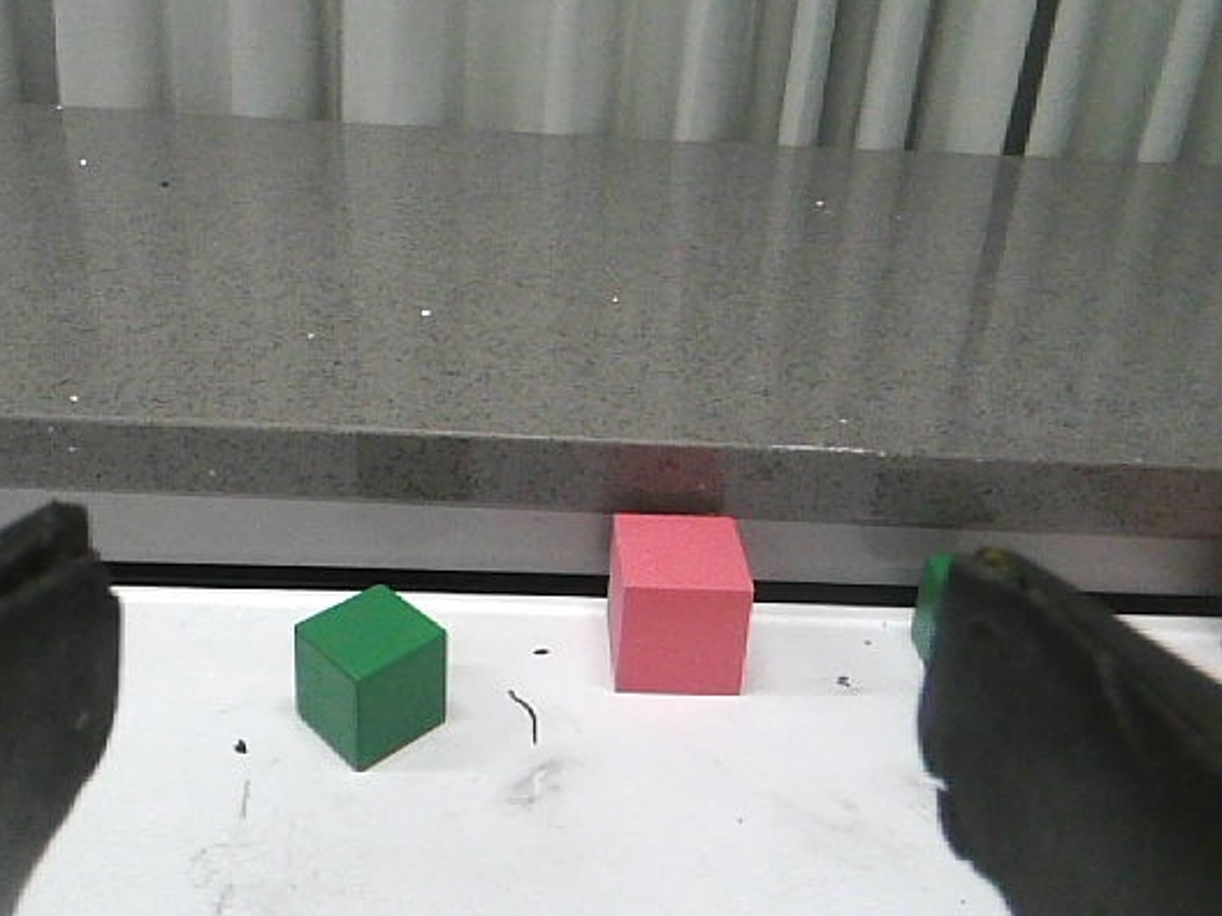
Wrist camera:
A grasp on the pink cube seen at (678, 566) requires a jaw opening of about 6.5 cm.
